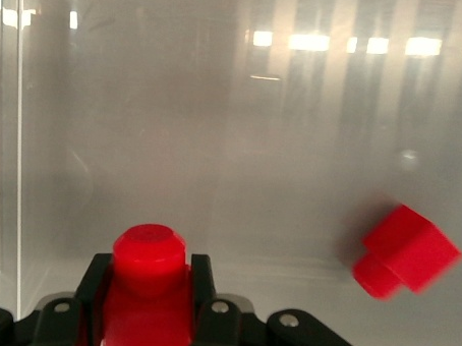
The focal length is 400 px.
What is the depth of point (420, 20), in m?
0.23
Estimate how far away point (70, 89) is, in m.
0.23
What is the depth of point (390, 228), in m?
0.25
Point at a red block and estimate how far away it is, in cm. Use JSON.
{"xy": [410, 251], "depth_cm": 23.2}
